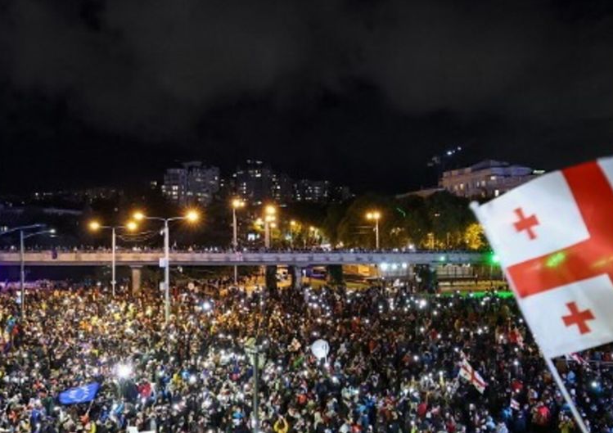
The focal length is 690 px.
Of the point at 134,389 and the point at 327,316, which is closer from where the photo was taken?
the point at 134,389

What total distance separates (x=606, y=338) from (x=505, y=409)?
17161 mm

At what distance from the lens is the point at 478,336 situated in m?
29.6

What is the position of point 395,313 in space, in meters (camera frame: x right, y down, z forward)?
(5.49, 5.98, 41.95)

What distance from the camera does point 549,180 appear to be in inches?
114

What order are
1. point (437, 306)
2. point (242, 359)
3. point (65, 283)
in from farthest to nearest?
point (65, 283) → point (437, 306) → point (242, 359)

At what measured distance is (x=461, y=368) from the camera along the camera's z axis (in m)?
20.6

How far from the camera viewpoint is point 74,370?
2462 cm

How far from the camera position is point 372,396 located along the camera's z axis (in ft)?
68.0

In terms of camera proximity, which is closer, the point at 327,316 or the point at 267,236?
the point at 327,316

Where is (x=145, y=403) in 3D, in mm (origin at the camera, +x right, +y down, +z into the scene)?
(-4752, 5530, 20177)

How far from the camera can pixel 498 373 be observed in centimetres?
2250

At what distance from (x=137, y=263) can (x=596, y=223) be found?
2863 inches

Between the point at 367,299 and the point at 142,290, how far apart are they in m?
23.1

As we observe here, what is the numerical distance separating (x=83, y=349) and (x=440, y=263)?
5223 cm

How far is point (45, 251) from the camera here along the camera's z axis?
73.6m

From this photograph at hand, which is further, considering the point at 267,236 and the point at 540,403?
the point at 267,236

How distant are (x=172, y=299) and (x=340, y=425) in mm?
33227

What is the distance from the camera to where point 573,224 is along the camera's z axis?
2.86 m

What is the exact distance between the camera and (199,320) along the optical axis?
36.6 meters

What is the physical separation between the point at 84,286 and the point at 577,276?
225ft

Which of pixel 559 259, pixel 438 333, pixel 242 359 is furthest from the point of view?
pixel 438 333

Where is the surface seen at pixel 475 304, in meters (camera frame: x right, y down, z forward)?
(11.81, 6.24, 47.76)
